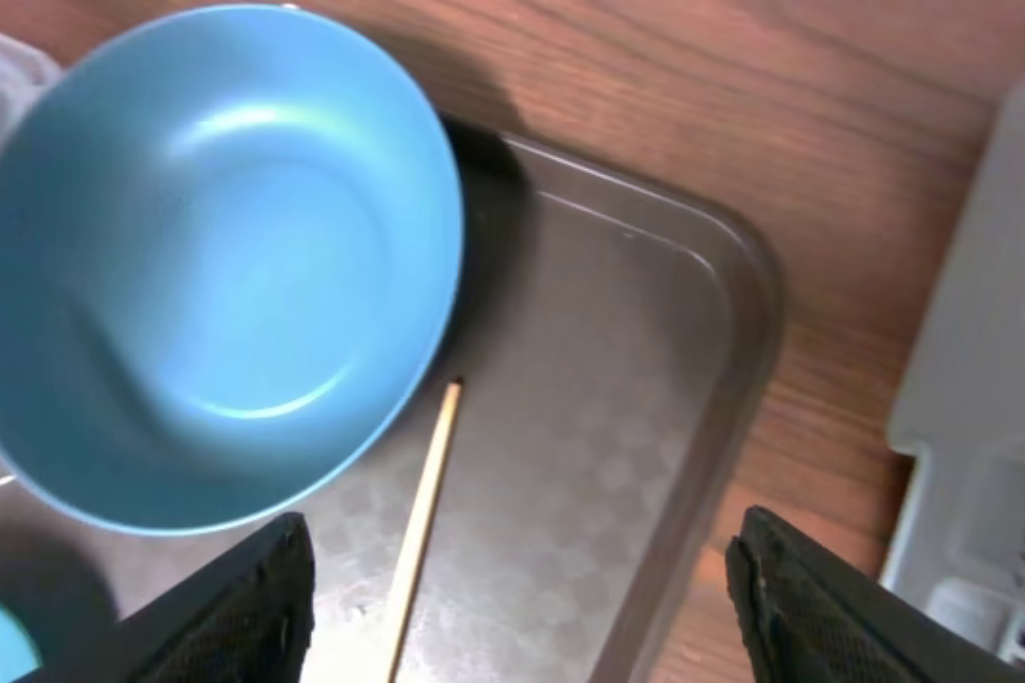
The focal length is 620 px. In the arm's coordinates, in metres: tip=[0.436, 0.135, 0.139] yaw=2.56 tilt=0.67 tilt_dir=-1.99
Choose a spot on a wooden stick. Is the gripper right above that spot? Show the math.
Wooden stick: at (407, 577)
Where the gripper would land: (563, 515)
Error right in the image ~ -0.060 m
Error up in the image ~ -0.024 m
Image right, in the arm's axes = (cos(yaw), sin(yaw)) = (cos(2.56), sin(2.56)) = (-0.836, 0.549)
Image up, in the arm's axes = (-sin(yaw), cos(yaw)) = (-0.549, -0.836)
Move = error right * image right + error up * image up = -0.060 * (-0.836, 0.549) + (-0.024) * (-0.549, -0.836) = (0.063, -0.013) m
Target = tip + move = (0.436, 0.135) + (0.063, -0.013) = (0.499, 0.122) m
Distance to move = sqrt(0.063**2 + (-0.013)**2) = 0.064 m
Lined up (within 0.02 m)? 0.064 >= 0.02, so no
